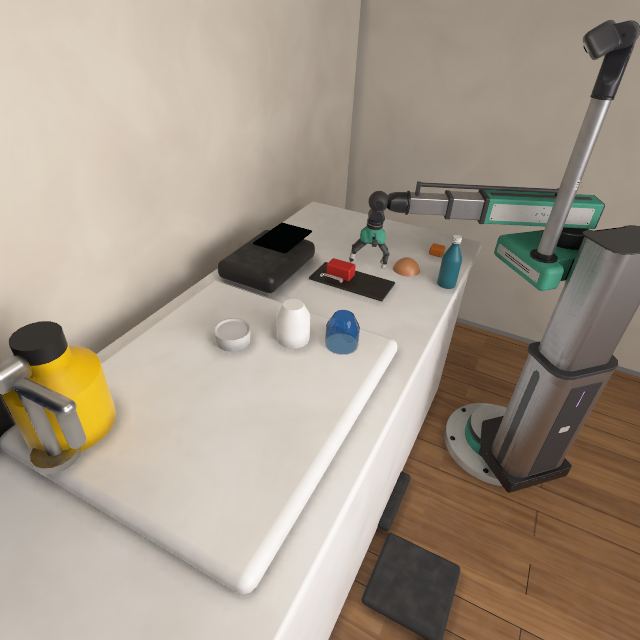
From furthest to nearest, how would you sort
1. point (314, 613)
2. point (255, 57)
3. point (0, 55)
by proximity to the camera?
1. point (255, 57)
2. point (314, 613)
3. point (0, 55)

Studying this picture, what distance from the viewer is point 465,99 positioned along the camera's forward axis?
248.8 centimetres

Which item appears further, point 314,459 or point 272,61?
point 272,61

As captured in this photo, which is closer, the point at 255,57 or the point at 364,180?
the point at 255,57

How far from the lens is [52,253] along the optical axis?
127.7cm

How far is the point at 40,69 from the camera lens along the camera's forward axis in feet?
3.62

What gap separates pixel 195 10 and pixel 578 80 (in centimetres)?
180.2

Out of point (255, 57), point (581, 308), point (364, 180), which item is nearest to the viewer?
point (581, 308)

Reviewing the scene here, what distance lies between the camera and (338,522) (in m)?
1.00

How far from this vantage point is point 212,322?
4.819 ft

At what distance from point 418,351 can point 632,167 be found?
1.73 m

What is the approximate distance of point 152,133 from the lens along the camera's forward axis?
146.1 centimetres

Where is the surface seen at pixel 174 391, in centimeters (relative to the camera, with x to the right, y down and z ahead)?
(-38.2, 18.8, 122.3)

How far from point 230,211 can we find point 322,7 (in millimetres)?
1051

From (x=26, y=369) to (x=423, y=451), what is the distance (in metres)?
1.82

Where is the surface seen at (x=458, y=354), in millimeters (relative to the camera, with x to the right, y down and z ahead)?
(858, 214, 2886)

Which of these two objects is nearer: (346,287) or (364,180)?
(346,287)

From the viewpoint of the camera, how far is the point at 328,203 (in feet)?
9.32

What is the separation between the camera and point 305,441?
1110 millimetres

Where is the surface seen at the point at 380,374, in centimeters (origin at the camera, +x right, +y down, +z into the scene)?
(17.3, 15.6, 133.6)

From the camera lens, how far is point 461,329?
3094 mm

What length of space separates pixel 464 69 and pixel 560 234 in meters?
1.36

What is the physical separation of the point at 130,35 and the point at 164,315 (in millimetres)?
816
